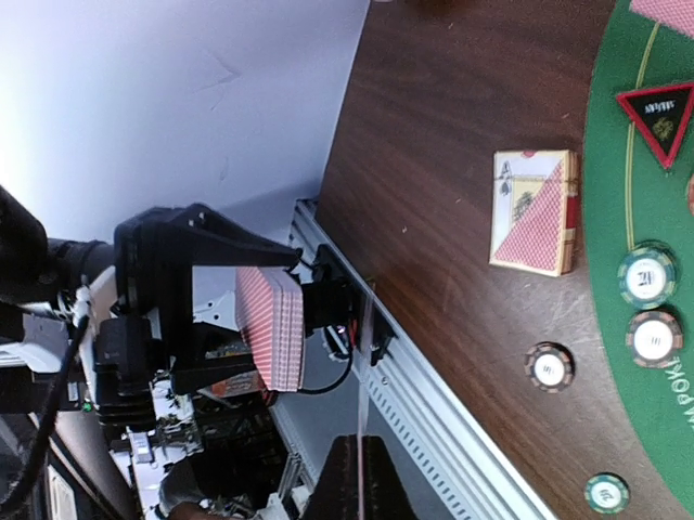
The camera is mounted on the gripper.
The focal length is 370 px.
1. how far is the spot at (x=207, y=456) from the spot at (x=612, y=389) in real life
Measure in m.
Straight line: 3.207 m.
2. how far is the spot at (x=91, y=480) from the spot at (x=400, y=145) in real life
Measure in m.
Straight line: 4.967 m.
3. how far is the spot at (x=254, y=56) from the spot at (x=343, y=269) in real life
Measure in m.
Straight line: 0.332 m.
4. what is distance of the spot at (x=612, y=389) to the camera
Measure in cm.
Maybe 21.3 cm.
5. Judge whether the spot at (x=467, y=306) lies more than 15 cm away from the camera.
Yes
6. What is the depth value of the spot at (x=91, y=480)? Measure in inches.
Estimated at 119.8 in.
